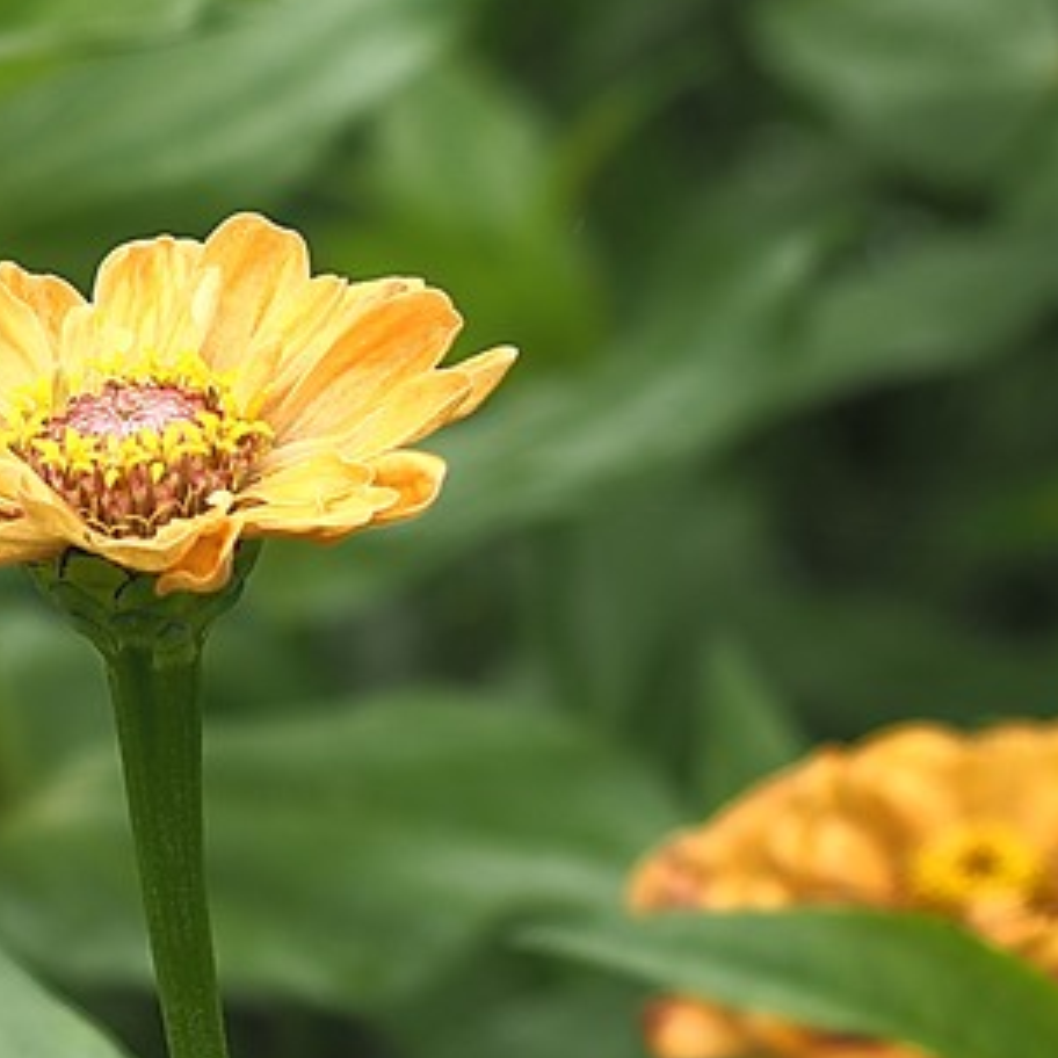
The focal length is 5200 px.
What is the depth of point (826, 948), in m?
0.497
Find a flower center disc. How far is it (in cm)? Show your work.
Pixel: (144, 447)
Opposite edges: (19, 450), (266, 443)
Span in pixels = sqrt((266 - 19)^2 + (450 - 443)^2) = 247 px
Real span ≈ 1.9 cm
Distance from the camera = focal length * real span / span in pixels = 5200 * 1.9 / 247 = 40.0 cm
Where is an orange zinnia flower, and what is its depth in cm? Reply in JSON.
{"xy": [133, 415], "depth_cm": 40.2}
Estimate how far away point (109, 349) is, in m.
0.410
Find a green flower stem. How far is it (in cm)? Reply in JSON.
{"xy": [193, 993], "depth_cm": 39.4}
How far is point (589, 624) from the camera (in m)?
0.774
